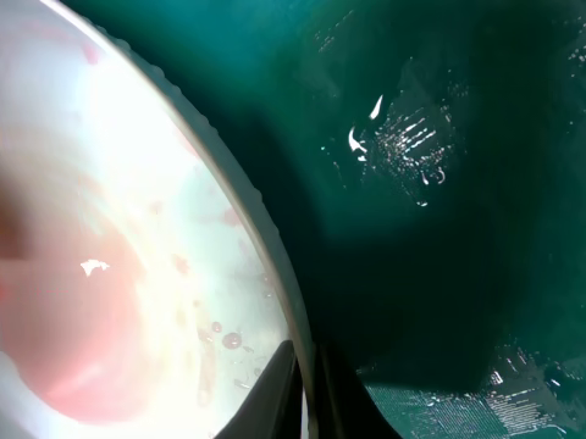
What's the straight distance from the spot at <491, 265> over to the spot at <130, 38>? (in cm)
9.1 centimeters
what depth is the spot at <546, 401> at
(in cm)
7.8 centimeters
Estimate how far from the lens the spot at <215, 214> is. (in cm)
9.3 centimeters
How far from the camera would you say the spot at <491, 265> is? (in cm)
7.4 centimeters
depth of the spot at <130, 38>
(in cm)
8.9 centimeters
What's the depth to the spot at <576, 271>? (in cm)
6.8 centimeters
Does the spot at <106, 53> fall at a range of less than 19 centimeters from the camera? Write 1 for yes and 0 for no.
1
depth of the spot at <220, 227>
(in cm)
9.4 centimeters
